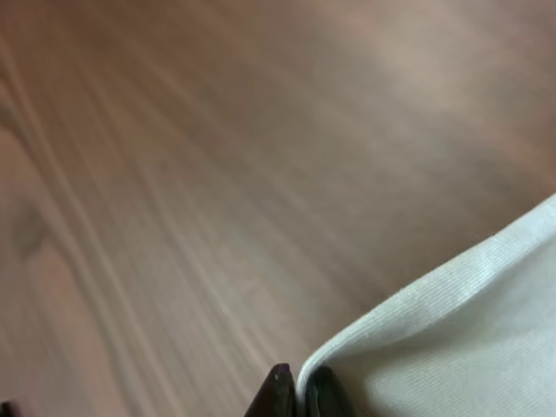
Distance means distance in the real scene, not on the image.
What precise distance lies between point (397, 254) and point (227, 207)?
0.099 metres

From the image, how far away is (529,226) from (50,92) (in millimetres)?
342

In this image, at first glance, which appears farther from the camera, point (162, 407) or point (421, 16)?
point (162, 407)

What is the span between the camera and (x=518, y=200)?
17.3 cm

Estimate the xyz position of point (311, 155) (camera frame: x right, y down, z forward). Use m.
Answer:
(0.017, -0.026, 0.226)

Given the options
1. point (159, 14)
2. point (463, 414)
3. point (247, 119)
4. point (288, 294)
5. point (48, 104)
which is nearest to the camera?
point (463, 414)

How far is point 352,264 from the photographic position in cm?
20.9

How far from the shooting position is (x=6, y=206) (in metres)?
0.380

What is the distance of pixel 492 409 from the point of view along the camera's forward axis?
6.66 inches

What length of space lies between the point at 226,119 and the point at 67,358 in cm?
19.8

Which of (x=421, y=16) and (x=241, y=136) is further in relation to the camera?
(x=241, y=136)

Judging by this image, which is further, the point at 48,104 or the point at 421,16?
the point at 48,104

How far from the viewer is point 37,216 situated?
1.163 ft

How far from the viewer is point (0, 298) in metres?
0.373

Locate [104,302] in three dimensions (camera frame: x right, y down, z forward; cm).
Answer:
(-11.1, 6.1, 30.2)

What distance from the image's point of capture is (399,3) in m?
0.209

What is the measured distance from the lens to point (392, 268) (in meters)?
0.198

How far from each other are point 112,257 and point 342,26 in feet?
0.651

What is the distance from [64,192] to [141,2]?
0.141 meters

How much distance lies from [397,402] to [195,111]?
0.190 m

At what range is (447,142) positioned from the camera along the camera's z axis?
7.48 inches

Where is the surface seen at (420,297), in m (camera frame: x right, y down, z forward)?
(0.059, 0.037, 0.187)

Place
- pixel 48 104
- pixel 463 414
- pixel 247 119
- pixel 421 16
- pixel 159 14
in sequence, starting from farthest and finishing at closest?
pixel 48 104
pixel 159 14
pixel 247 119
pixel 421 16
pixel 463 414
